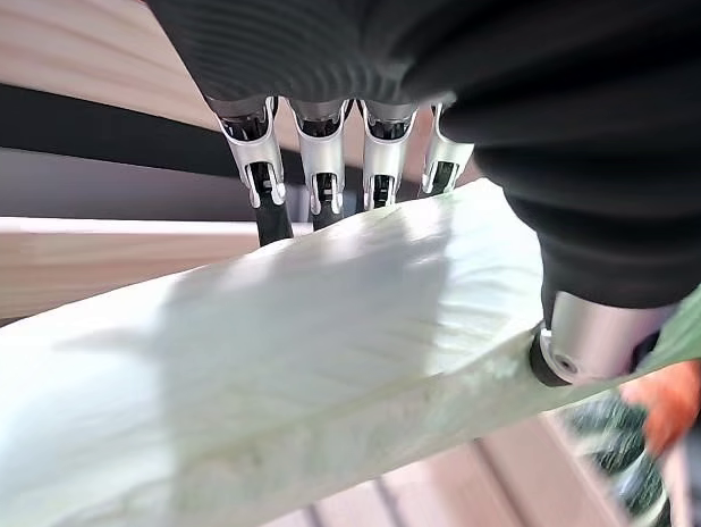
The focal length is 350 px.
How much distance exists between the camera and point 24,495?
0.07 m

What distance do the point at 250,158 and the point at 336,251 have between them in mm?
50

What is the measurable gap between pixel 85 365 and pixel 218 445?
4.0cm

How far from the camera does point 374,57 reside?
6.3 centimetres

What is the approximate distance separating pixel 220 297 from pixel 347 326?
38 mm

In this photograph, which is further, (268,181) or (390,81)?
(268,181)

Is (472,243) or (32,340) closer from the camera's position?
(32,340)

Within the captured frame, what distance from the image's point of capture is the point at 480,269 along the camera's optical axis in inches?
4.86

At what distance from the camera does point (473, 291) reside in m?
0.12

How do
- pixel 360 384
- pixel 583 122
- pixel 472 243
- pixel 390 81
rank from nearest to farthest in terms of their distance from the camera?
1. pixel 583 122
2. pixel 390 81
3. pixel 360 384
4. pixel 472 243

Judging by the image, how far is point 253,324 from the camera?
0.10 m

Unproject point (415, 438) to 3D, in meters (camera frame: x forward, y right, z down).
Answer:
(0.105, 0.020, 0.053)

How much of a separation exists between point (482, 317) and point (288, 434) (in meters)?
0.07

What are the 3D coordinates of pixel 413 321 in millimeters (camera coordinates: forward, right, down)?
(112, 20, 19)

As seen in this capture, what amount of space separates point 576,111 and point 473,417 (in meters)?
0.10

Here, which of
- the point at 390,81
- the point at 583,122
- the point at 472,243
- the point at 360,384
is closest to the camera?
the point at 583,122

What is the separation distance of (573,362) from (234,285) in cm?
9.5

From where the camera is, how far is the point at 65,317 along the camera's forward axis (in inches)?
3.83

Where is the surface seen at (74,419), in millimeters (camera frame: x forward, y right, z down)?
(83, -65, 37)

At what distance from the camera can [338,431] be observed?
8.9cm

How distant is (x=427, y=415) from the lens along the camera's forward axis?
10.4 centimetres

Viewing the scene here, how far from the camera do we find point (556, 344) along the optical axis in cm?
9.1

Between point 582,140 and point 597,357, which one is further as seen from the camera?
point 597,357
